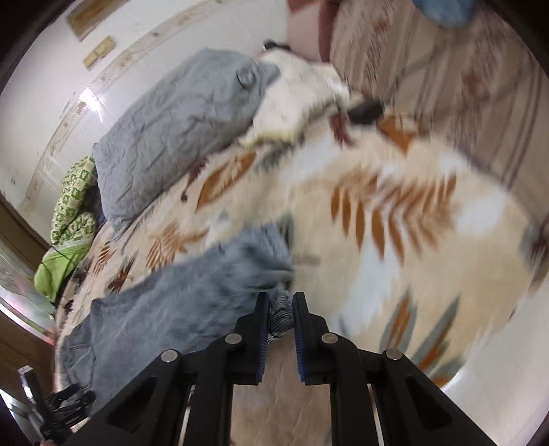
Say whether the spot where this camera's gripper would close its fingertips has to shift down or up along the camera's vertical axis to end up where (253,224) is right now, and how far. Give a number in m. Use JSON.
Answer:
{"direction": "up", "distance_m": 0.059}

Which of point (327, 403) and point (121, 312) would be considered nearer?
point (327, 403)

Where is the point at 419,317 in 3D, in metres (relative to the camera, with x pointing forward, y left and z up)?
(0.137, -0.116, -0.061)

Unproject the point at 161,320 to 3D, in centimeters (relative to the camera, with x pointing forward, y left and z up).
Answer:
(21.3, 14.0, -9.3)

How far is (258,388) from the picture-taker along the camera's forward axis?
15.6cm

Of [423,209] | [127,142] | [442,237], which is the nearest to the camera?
[442,237]

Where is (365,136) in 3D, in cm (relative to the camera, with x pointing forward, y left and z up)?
(28.7, -14.0, 17.0)

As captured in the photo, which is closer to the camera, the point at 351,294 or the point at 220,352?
the point at 220,352

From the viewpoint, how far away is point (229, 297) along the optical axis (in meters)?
0.187

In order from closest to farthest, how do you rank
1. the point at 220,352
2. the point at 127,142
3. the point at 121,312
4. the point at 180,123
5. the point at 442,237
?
the point at 220,352, the point at 442,237, the point at 121,312, the point at 180,123, the point at 127,142

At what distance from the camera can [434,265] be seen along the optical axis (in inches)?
5.91

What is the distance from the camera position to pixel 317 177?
0.272m

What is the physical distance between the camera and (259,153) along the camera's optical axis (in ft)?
1.314

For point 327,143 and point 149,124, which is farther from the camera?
point 149,124

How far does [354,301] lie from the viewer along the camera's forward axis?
0.168m

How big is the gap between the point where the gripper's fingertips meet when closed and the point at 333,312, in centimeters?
6.5

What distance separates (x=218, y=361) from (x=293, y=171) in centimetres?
29.3

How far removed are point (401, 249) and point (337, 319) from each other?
0.288 ft

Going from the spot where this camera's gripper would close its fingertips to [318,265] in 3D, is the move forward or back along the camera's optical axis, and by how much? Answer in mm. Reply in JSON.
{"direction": "forward", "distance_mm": 72}

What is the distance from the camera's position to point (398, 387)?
0.155 feet

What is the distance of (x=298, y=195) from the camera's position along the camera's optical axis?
0.271 meters

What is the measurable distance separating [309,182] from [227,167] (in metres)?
0.227

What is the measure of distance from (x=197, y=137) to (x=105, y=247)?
465 millimetres

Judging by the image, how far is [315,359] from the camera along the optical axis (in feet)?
0.228

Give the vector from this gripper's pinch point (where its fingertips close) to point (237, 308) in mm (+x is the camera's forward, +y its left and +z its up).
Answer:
(48, 37, -22)

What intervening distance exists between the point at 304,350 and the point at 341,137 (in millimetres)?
339

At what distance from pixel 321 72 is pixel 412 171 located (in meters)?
0.428
